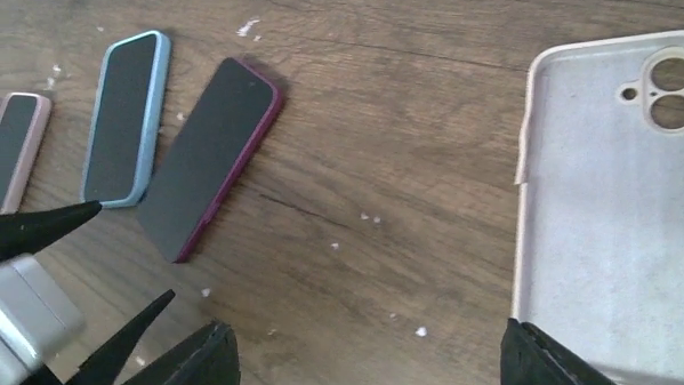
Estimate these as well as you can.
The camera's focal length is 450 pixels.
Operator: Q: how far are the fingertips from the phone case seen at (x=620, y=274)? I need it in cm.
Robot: 14.4 centimetres
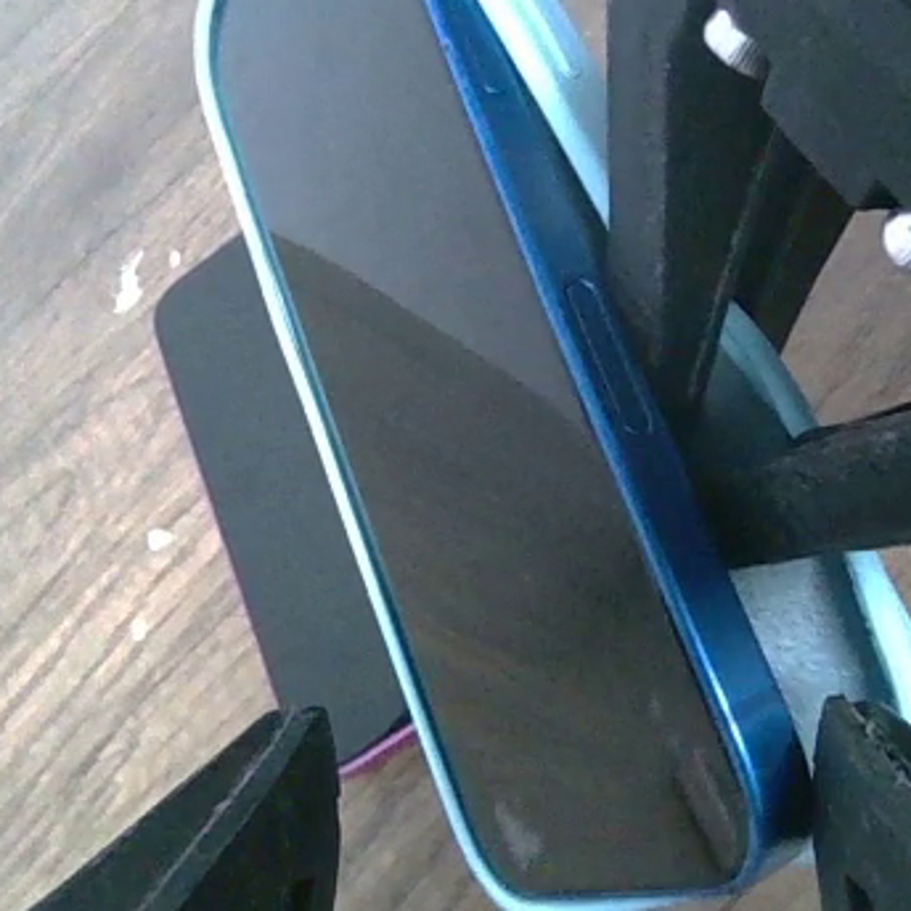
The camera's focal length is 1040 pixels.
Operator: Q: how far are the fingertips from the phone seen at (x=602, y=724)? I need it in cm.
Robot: 2.3 centimetres
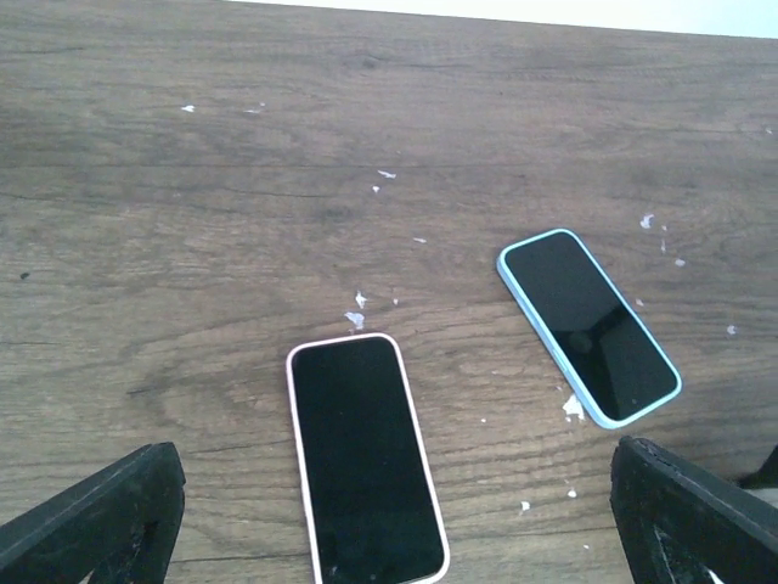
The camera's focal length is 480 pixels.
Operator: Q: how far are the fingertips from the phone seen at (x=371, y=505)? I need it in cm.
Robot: 19.8 centimetres
